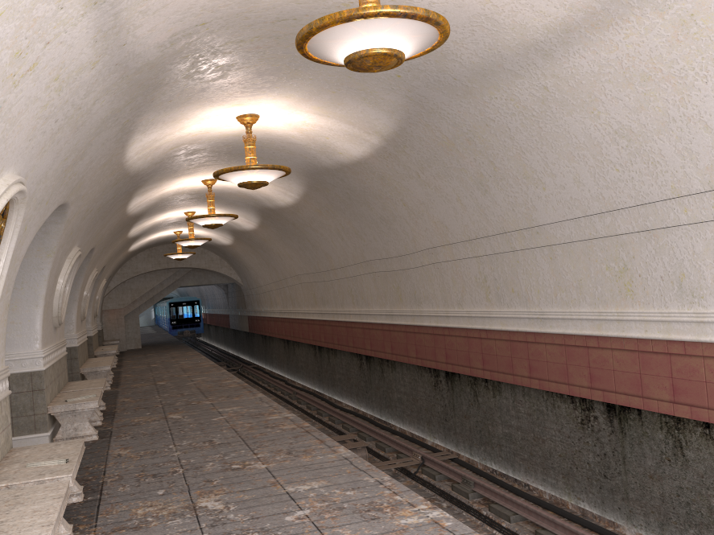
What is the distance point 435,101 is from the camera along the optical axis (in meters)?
7.55

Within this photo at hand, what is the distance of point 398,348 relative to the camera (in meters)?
12.8

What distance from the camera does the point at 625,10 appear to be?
4949 mm

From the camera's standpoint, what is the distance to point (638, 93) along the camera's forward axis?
18.1 ft

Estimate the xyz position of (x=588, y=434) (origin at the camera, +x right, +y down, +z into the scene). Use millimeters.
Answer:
(2508, 1802, 7683)

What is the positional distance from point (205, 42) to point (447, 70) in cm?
227

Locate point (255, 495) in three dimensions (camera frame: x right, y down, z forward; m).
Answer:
(-0.85, 1.91, 5.99)

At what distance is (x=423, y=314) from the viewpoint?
37.6 feet

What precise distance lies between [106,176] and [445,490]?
5.84 meters

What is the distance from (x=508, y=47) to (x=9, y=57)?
3.95m

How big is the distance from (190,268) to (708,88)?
82.5 ft

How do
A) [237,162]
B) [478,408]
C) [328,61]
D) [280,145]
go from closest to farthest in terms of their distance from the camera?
[328,61] < [478,408] < [280,145] < [237,162]

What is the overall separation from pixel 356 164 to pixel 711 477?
637 cm

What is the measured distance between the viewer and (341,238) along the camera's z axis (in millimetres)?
14180

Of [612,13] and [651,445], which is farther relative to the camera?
[651,445]

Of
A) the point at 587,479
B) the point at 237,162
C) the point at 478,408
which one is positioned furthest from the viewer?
the point at 237,162

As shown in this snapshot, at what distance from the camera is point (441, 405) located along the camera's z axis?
11.4 meters

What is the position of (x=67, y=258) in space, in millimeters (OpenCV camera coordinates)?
(-4147, -127, 10272)

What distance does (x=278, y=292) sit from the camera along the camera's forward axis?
22475mm

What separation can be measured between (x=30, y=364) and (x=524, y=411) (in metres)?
6.22

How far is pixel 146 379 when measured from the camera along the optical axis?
54.1 ft

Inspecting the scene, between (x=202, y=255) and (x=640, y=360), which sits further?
(x=202, y=255)

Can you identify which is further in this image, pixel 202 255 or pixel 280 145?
pixel 202 255
